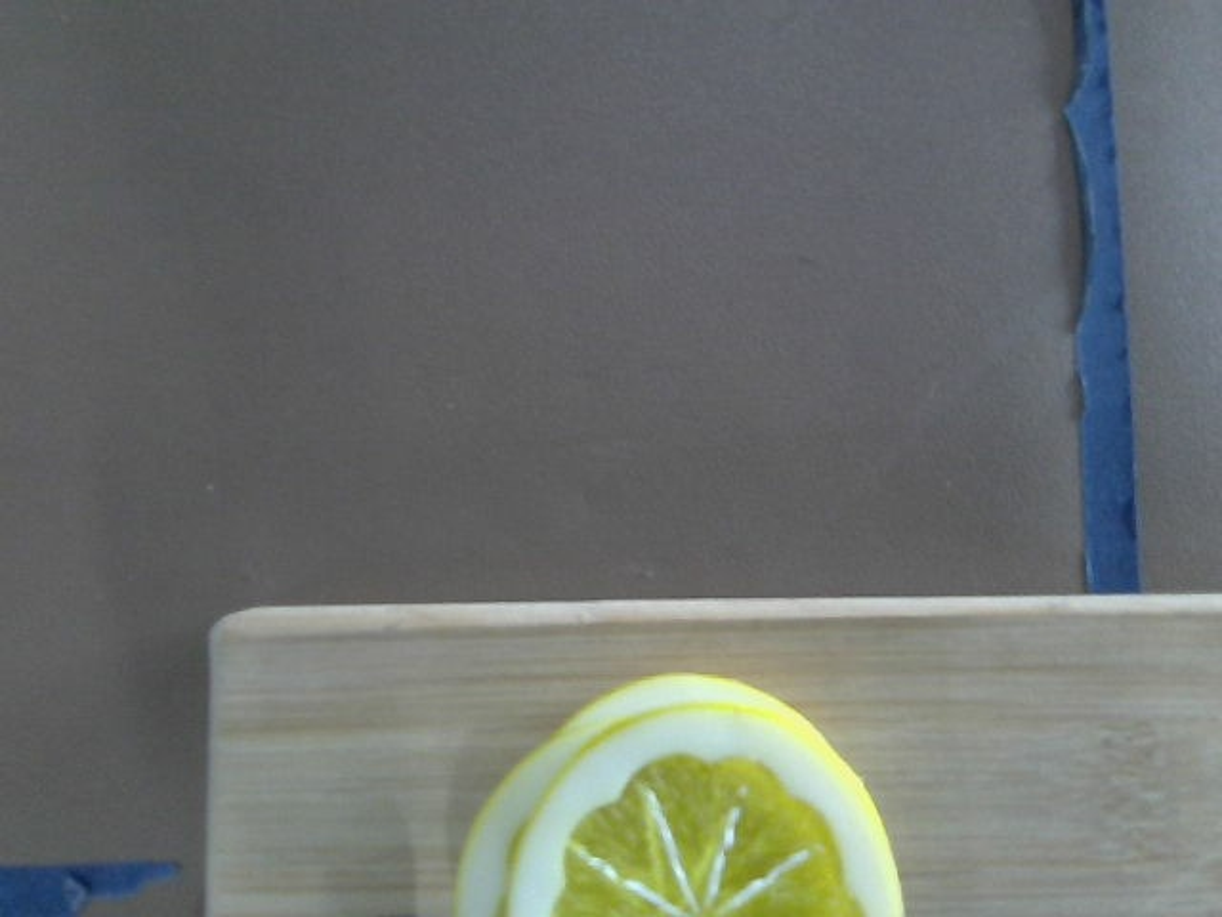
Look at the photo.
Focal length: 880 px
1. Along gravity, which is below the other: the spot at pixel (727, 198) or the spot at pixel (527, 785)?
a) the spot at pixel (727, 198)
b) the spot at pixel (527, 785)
a
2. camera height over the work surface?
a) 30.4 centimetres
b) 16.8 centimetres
b
